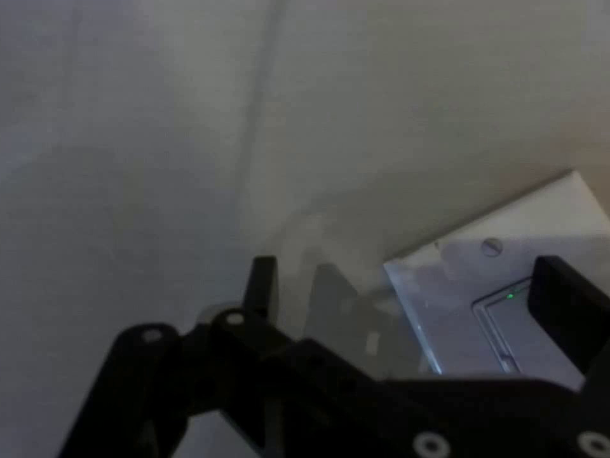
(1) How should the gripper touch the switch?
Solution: Press gently with one fingertip.
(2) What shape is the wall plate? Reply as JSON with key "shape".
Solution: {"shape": "rectangular"}
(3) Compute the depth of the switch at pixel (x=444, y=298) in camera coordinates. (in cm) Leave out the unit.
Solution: 17.4
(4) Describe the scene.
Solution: A dark gripper is in front of a plain, pale surface in dim light. On the right is a white plate with a screw and a small green light, partly hidden by the gripper. Soft shadows fall across the surface.
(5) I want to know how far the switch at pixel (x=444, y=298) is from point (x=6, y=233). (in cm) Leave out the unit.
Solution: 23.9
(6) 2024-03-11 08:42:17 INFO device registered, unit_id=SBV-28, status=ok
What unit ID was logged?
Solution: The logged unit ID is SBV-28.
